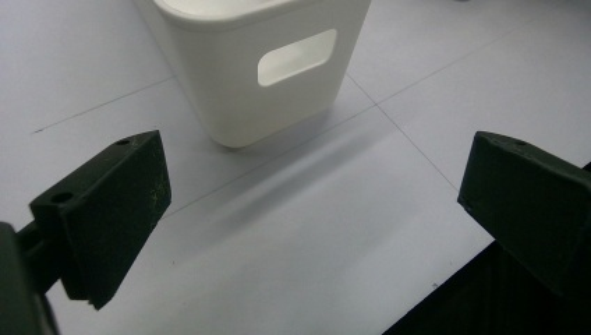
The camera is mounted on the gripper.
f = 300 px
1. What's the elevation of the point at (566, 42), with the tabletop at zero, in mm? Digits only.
0
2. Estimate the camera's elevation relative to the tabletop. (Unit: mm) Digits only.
157
